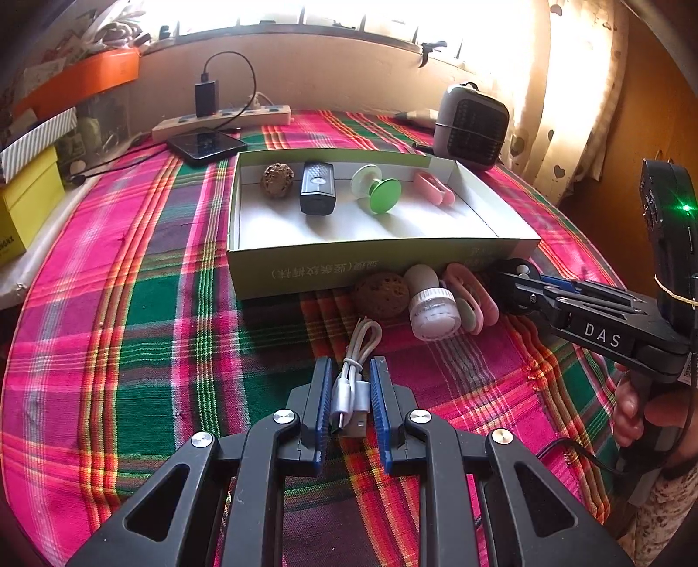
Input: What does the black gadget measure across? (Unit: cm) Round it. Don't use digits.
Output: Three centimetres
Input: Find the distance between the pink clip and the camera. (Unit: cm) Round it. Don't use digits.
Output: Twenty-four centimetres
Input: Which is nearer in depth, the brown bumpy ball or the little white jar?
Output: The little white jar
